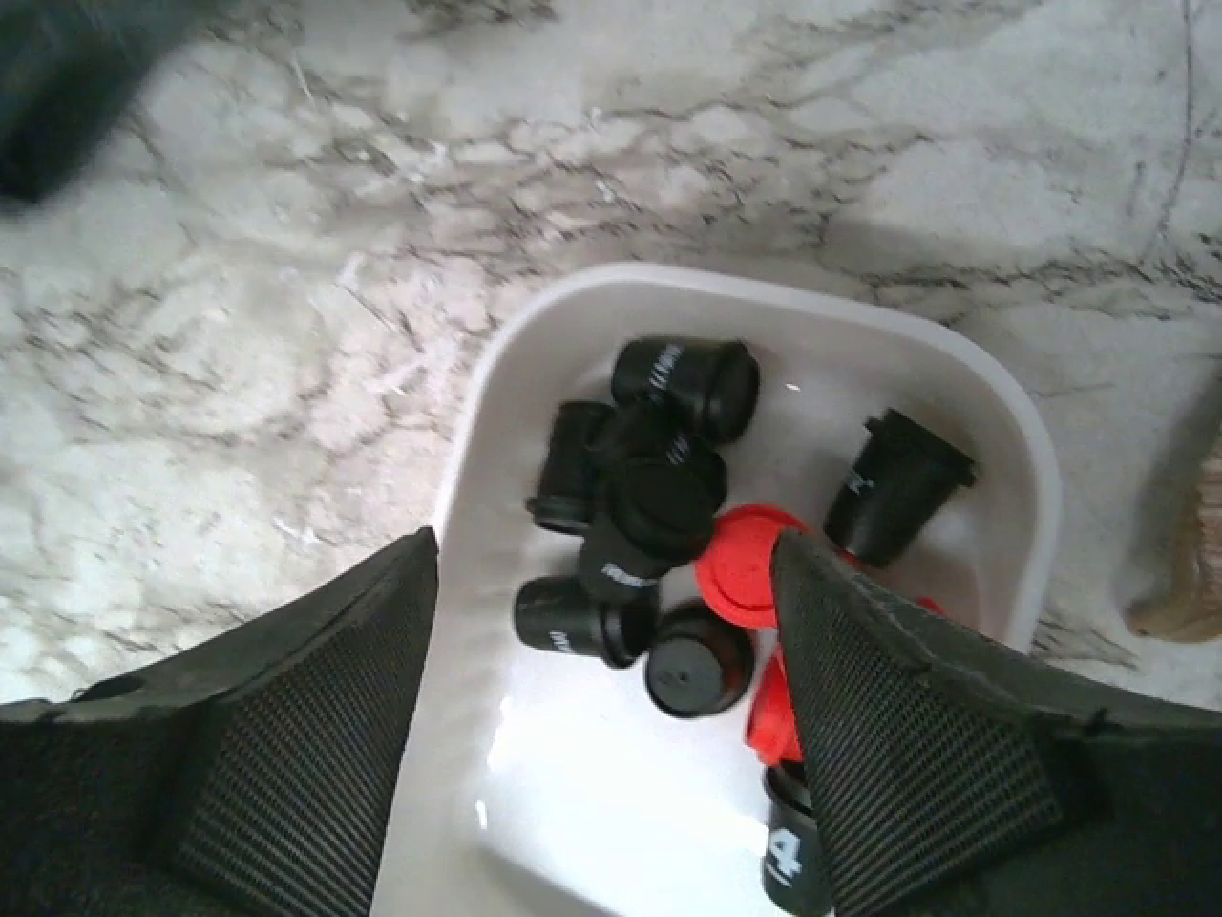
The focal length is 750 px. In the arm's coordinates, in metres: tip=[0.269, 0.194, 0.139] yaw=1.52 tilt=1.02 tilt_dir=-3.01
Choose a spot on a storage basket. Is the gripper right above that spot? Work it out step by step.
Storage basket: at (764, 291)
Where the gripper would land: (658, 552)
Offset right in the image ≈ 0.032 m
Offset up in the image ≈ 0.070 m
Image right, in the arm's axes = (cos(yaw), sin(yaw)) = (cos(1.52), sin(1.52)) = (0.051, 0.999)
Image up, in the arm's axes = (-sin(yaw), cos(yaw)) = (-0.999, 0.051)
Move = offset right × image right + offset up × image up = 0.032 × (0.051, 0.999) + 0.070 × (-0.999, 0.051) = (-0.068, 0.036) m
New position = tip + move = (0.269, 0.194) + (-0.068, 0.036) = (0.201, 0.230) m
Length of the move = √((-0.068)² + 0.036²) = 0.077 m
Lined up (within 0.02 m)? 0.077 ≥ 0.02, so no
